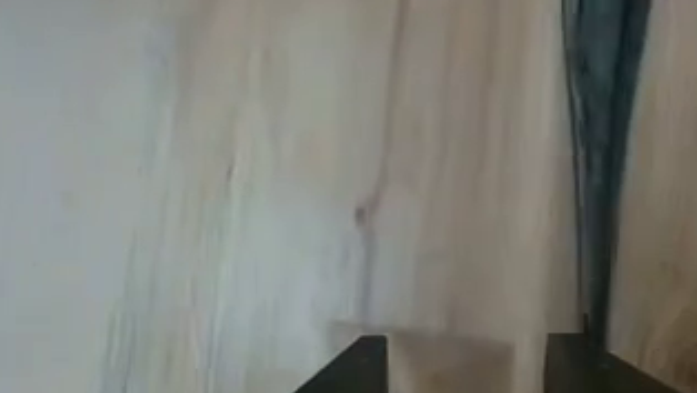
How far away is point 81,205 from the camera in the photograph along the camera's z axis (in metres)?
0.167

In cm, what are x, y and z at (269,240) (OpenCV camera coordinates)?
(-1.7, 1.0, 15.9)

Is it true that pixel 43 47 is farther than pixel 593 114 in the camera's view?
Yes

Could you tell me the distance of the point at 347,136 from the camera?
160 mm

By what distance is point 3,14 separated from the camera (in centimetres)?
17.8

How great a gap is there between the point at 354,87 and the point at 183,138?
40 mm

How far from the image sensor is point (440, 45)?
161 mm

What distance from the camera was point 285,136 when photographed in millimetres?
163

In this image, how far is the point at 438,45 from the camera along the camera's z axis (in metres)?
0.161

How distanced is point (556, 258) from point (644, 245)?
19 millimetres

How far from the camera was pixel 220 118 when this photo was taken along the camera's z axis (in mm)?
166

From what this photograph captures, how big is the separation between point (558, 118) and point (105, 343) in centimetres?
11.0

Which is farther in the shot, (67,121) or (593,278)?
(67,121)

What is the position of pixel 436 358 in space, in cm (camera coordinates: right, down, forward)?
(1.9, 3.4, 14.9)

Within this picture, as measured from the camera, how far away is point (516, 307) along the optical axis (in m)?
0.148

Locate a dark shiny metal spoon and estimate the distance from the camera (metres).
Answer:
[604, 101], 0.153 metres

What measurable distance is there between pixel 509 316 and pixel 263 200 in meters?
0.059
